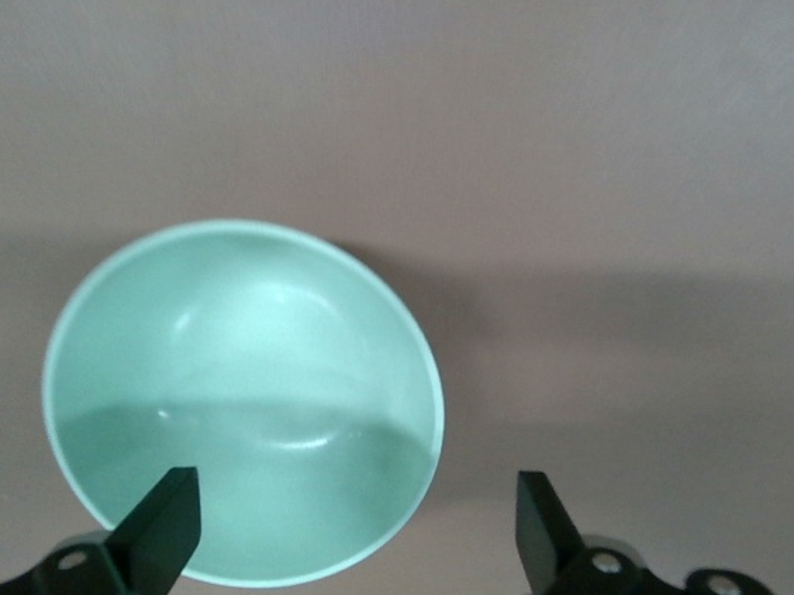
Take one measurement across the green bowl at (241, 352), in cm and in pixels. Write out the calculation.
Actual span: about 13.9 cm
Edges: (72, 298), (418, 504)
Apparent span = sqrt((418 - 72)^2 + (504 - 298)^2) = 403 px
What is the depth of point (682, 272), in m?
0.230
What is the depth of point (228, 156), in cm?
22.0
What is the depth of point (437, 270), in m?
0.231
